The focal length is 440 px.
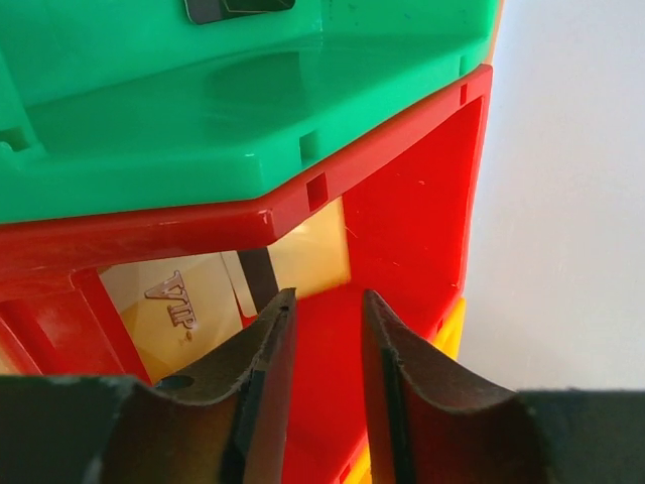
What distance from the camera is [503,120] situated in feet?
1.50

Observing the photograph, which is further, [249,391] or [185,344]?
[185,344]

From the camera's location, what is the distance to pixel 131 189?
7.8 cm

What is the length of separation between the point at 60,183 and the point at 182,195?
2.1 centimetres

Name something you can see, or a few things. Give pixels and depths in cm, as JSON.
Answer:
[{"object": "striped card", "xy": [299, 252], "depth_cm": 22.3}]

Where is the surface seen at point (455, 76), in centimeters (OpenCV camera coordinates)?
(4.4, -5.5, 14.4)

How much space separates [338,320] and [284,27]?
13.3 cm

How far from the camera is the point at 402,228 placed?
0.22 metres

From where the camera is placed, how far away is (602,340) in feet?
1.44

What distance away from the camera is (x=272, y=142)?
80 millimetres

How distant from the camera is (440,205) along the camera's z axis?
20.7 centimetres

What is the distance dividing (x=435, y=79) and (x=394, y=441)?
0.10m

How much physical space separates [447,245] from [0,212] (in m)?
0.18

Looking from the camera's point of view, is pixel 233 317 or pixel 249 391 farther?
pixel 233 317

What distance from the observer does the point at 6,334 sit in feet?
0.31

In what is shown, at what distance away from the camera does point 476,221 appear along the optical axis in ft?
1.61

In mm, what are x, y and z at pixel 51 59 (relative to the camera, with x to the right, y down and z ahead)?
(-71, -48, 115)

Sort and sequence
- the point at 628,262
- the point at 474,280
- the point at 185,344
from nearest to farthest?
1. the point at 185,344
2. the point at 628,262
3. the point at 474,280
